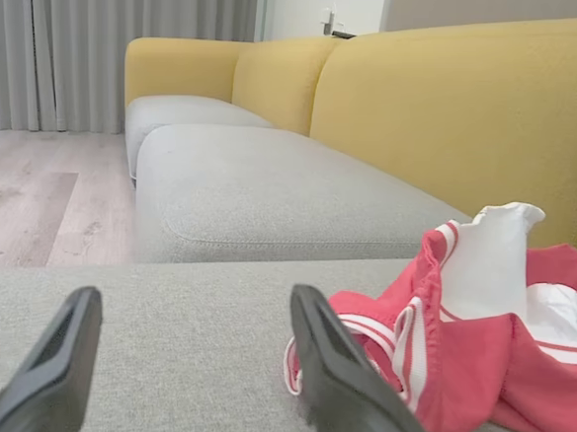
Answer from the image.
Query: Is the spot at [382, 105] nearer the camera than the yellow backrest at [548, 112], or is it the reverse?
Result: yellow backrest at [548, 112]
